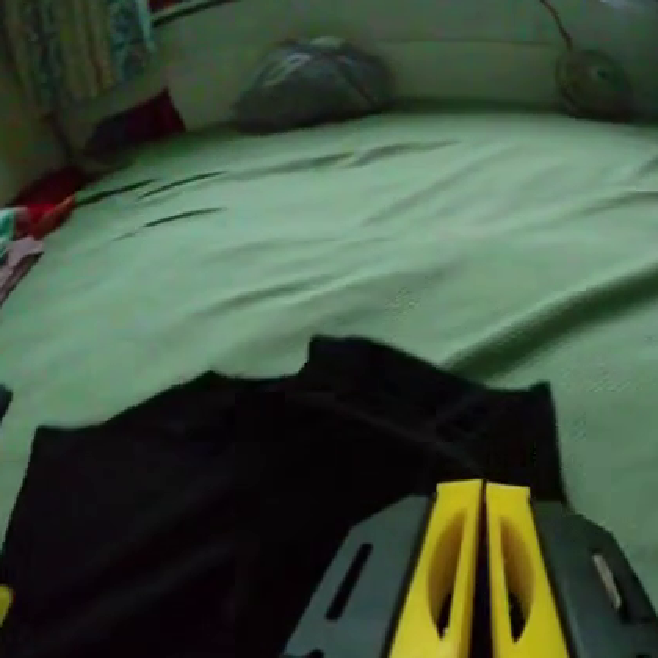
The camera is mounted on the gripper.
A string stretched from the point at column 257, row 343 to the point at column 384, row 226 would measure 32.1cm.
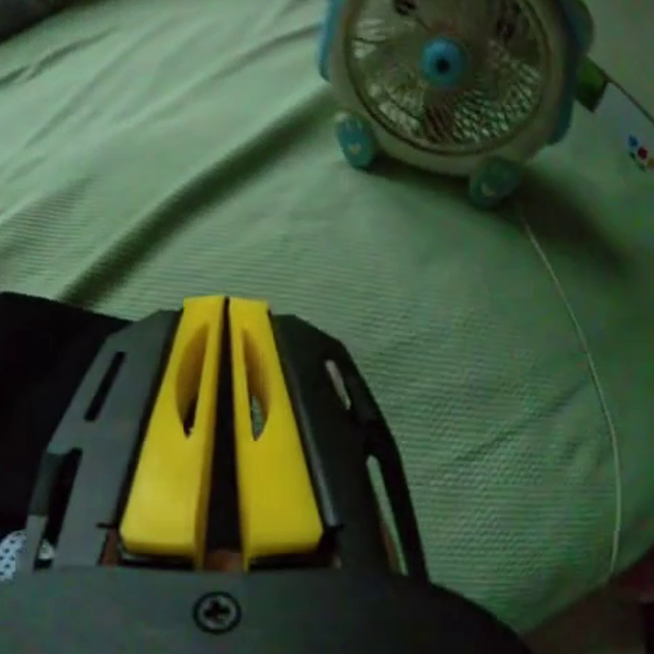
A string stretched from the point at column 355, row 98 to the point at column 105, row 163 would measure 38.5cm.
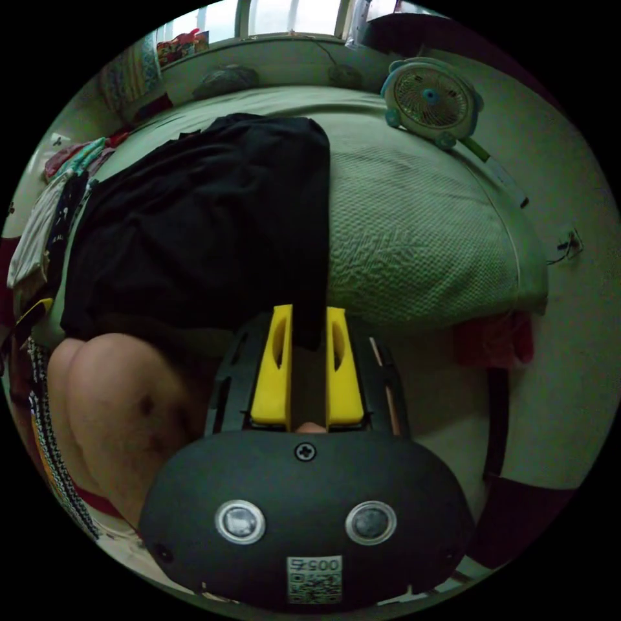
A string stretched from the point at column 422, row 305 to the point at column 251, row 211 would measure 26.5cm.
